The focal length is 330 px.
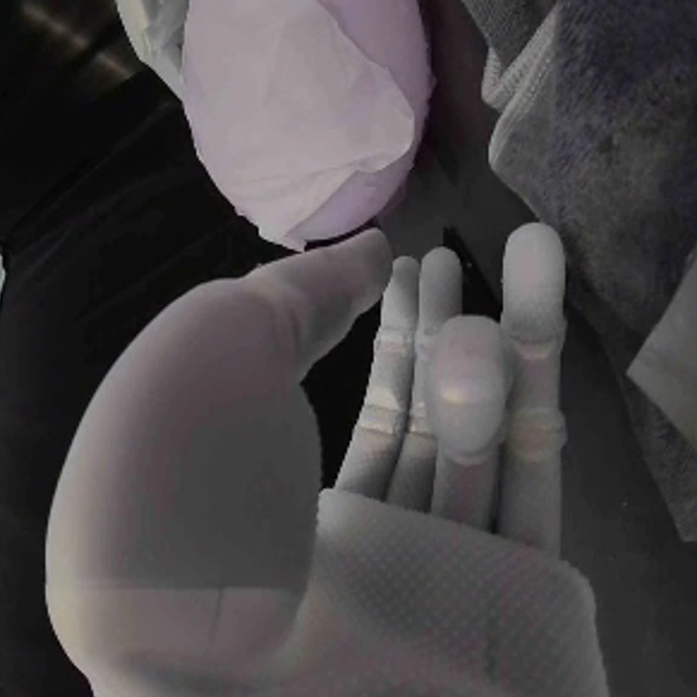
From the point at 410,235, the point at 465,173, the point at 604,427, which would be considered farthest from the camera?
the point at 410,235

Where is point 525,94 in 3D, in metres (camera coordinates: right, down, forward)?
(0.063, -0.069, 0.090)

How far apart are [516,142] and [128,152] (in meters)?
1.250

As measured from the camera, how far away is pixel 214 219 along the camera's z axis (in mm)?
776

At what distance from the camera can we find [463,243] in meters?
0.220

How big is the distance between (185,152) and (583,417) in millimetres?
1126

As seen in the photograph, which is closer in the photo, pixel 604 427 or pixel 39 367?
pixel 604 427

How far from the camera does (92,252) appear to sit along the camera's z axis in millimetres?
827

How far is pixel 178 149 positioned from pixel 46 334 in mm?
659

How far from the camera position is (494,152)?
124 mm

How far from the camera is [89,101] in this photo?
0.746 meters

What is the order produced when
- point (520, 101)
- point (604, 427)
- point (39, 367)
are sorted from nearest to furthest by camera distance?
point (520, 101), point (604, 427), point (39, 367)

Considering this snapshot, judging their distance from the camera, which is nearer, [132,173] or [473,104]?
[473,104]

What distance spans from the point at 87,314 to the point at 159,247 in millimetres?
279

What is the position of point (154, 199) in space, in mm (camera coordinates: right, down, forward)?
(-592, -370, 847)

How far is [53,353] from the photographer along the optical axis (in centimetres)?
72.3

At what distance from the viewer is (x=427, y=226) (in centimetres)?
26.9

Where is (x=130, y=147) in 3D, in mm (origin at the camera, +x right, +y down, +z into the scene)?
(-759, -575, 897)

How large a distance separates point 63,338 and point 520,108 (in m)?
1.110

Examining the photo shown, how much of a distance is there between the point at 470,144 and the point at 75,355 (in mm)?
996

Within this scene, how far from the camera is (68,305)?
2.531ft

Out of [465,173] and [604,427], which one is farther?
[465,173]

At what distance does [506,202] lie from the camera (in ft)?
0.527
